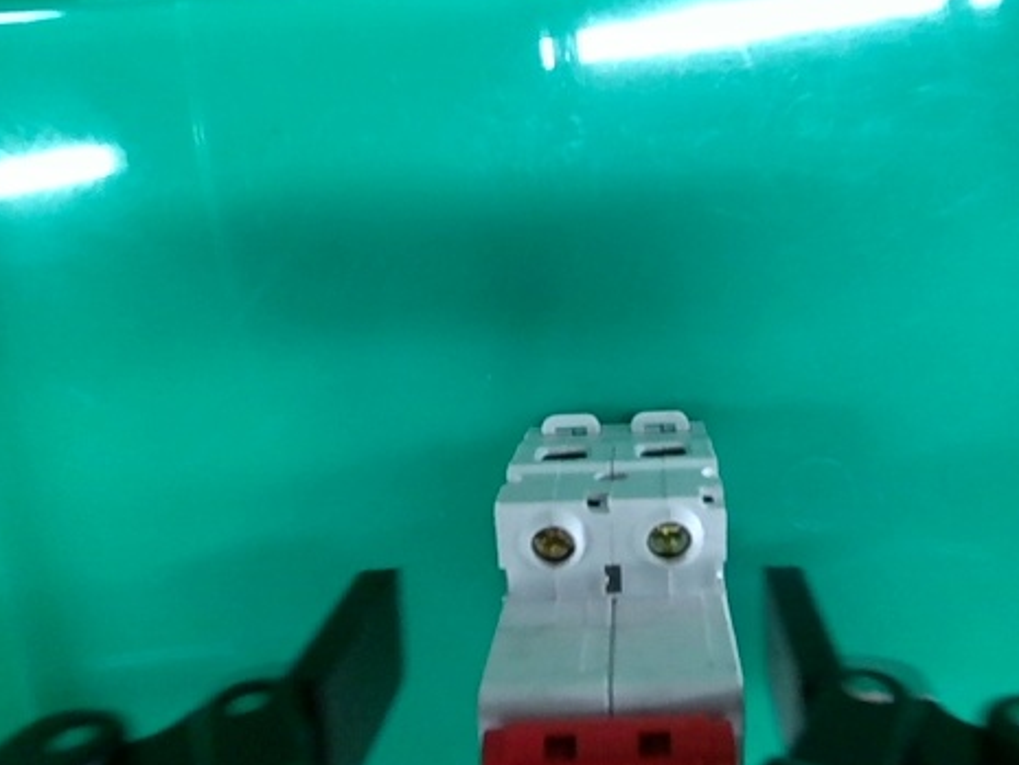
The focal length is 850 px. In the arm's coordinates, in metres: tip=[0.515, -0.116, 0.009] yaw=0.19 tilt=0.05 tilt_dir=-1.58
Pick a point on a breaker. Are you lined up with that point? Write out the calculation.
Breaker: pixel (610, 641)
Spot straight below the gripper: (584, 574)
Gap right in the picture ≈ 0.008 m
Gap up in the picture ≈ 0.018 m, ignoring height (the point only appears below the landing spot because of the viewpoint)
Picture right, in the arm's axes = (cos(yaw), sin(yaw)) = (cos(0.19), sin(0.19)) = (0.982, 0.189)
Picture up, in the arm's axes = (-sin(yaw), cos(yaw)) = (-0.189, 0.982)
Move = gap right · picture right + gap up · picture up = 0.008 · (0.982, 0.189) + 0.018 · (-0.189, 0.982) = (0.004, 0.019) m
Goal = tip + move = (0.515, -0.116) + (0.004, 0.019) = (0.519, -0.097) m
Distance to move = √(0.004² + 0.019²) = 0.019 m
Lined up (within 0.02 m)? 0.019 < 0.02, so yes
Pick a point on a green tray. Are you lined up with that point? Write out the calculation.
Green tray: pixel (851, 202)
Spot straight below the gripper: (584, 574)
Gap right in the picture ≈ 0.052 m
Gap up in the picture ≈ 0.076 m
Picture right, in the arm's axes = (cos(yaw), sin(yaw)) = (cos(0.19), sin(0.19)) = (0.982, 0.189)
Picture up, in the arm's axes = (-sin(yaw), cos(yaw)) = (-0.189, 0.982)
Move = gap right · picture right + gap up · picture up = 0.052 · (0.982, 0.189) + 0.076 · (-0.189, 0.982) = (0.037, 0.084) m
Goal = tip + move = (0.515, -0.116) + (0.037, 0.084) = (0.552, -0.032) m
Distance to move = √(0.037² + 0.084²) = 0.092 m
Lined up (within 0.02 m)? 0.092 ≥ 0.02, so no
